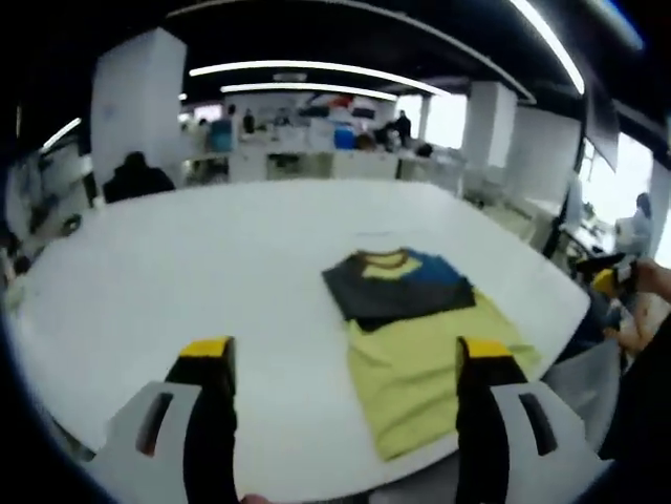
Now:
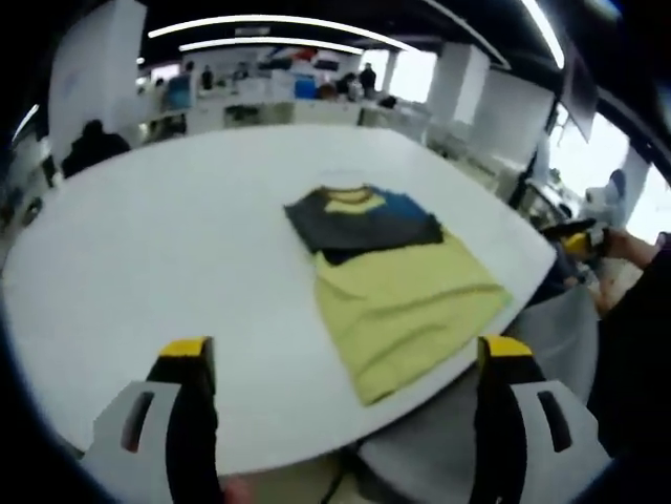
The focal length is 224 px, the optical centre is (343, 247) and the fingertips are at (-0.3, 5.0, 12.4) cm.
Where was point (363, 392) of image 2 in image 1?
[383, 449]
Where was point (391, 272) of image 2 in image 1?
[421, 339]
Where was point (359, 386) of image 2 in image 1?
[379, 444]
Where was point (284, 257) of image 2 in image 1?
[319, 323]
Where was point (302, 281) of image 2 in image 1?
[333, 347]
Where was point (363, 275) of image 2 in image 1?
[394, 342]
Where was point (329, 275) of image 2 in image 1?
[361, 343]
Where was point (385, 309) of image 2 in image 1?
[412, 376]
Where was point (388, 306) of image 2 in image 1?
[415, 373]
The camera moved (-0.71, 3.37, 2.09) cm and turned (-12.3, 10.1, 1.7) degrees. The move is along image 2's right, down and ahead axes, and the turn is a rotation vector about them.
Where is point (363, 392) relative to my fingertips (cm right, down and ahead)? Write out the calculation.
In image 1: (383, 449)
Lens distortion: too large to triangulate
Depth ~ 21.5 cm
Right of the camera ~ 2.2 cm
Down from the camera ~ 16.5 cm
Offset = (right, down, depth) - fingertips = (2.2, 16.5, 21.5) - (-0.3, 5.0, 12.4) = (2.5, 11.5, 9.1) cm
Between the fingers? no
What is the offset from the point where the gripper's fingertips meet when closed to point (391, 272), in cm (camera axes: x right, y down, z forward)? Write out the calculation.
In image 1: (421, 339)
Lens distortion: too large to triangulate
Depth ~ 36.1 cm
Right of the camera ~ 7.8 cm
Down from the camera ~ 4.2 cm
Offset = (right, down, depth) - fingertips = (7.8, 4.2, 36.1) - (-0.3, 5.0, 12.4) = (8.1, -0.8, 23.7) cm
Between the fingers? no
